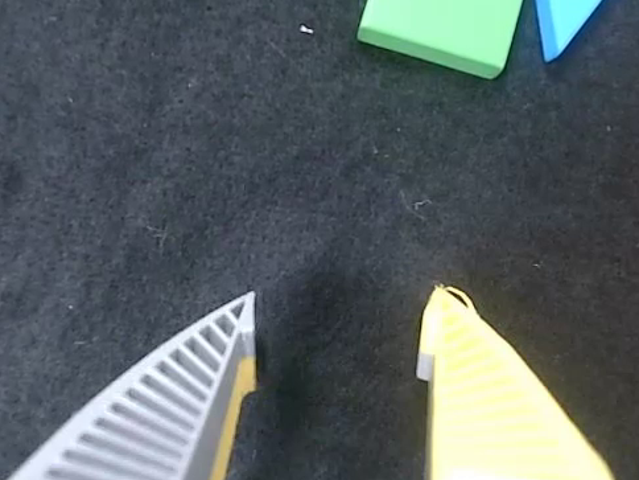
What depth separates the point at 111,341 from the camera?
0.14 metres

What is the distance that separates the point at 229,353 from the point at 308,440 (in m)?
0.05

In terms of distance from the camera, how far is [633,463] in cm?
14.7

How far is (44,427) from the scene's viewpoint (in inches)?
5.60

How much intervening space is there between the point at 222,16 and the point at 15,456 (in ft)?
0.39

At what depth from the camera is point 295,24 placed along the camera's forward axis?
0.16 meters

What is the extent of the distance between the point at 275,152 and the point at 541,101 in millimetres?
70

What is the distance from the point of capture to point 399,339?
148 mm

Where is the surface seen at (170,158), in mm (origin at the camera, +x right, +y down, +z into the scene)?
(-38, -21, 151)

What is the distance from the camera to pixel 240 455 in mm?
143

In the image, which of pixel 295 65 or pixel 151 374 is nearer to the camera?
pixel 151 374

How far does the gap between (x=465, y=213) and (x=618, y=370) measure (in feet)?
0.17

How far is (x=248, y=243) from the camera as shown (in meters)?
0.15

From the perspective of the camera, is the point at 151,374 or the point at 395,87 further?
the point at 395,87

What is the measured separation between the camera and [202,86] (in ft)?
0.50

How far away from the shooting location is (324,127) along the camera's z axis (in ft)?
0.50

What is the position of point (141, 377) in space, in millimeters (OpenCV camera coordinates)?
(-30, 23, 102)

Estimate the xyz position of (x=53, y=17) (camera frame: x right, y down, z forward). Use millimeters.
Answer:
(-69, -58, 153)

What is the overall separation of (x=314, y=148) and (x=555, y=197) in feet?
0.20
